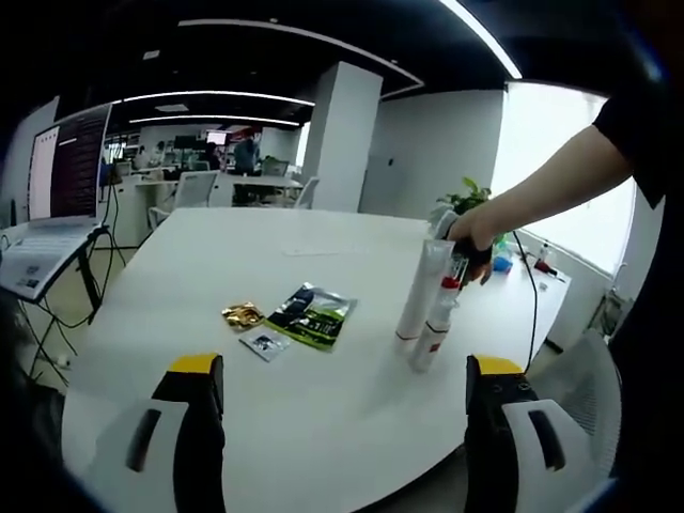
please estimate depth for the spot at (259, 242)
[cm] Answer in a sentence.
The spot at (259, 242) has a depth from the camera of 65.6 cm.

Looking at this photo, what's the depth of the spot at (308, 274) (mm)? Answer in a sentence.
Measured from the camera, the spot at (308, 274) is 528 mm away.

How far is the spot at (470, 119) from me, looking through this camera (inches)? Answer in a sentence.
The range from the camera to the spot at (470, 119) is 86.4 in.

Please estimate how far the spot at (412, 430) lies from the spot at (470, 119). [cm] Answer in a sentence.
The distance from the spot at (412, 430) to the spot at (470, 119) is 319.2 cm.

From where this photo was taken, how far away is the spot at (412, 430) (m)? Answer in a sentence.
Measured from the camera, the spot at (412, 430) is 0.201 m away.

